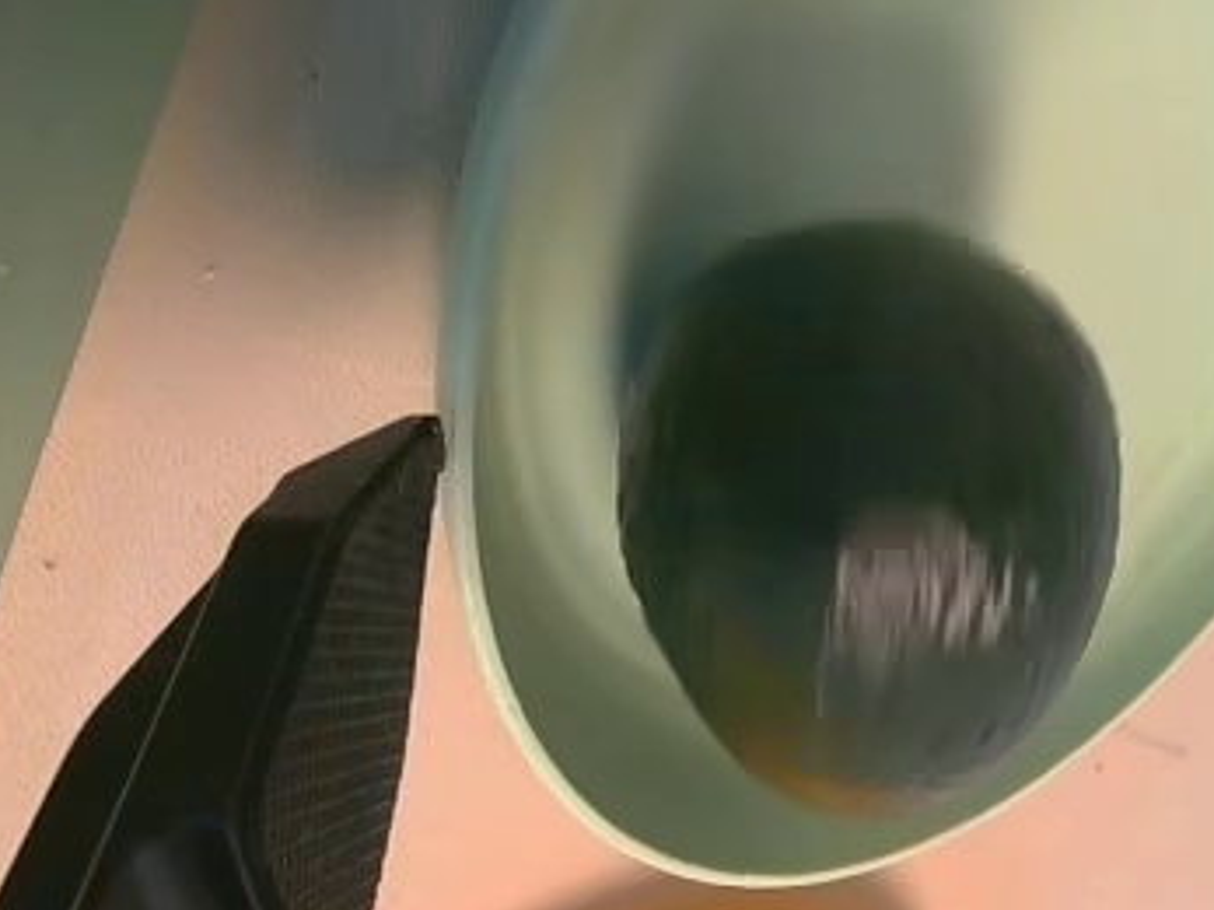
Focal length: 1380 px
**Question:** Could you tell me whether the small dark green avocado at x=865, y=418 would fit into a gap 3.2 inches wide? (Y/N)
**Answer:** Y

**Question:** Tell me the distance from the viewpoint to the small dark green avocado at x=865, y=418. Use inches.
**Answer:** Around 5.7 inches.

